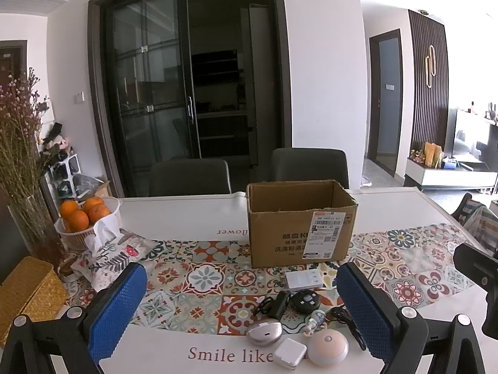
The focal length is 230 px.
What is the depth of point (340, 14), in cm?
114.1
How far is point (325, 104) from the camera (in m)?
1.476
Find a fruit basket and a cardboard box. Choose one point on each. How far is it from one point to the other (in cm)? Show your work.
Fruit basket: at (72, 239), depth ≈ 56.0 cm
Cardboard box: at (284, 235), depth ≈ 47.0 cm
Offset in the image plane ≈ 61.0 cm
Depth offset = 56.0 − 47.0 = 9.0 cm
Straight-line distance = √(offset in the image plane² + depth offset²) = √(61.0² + 9.0²) = 61.7 cm
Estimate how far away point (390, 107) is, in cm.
292.2
